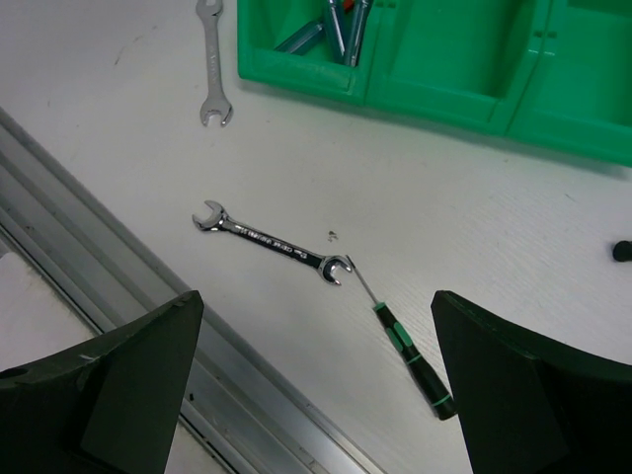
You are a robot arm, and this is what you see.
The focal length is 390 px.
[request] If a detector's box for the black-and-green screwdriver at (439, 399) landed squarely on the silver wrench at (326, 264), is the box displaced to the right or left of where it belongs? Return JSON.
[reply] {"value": "left"}
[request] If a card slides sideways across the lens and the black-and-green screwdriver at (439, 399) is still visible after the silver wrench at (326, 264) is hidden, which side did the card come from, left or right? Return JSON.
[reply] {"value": "left"}
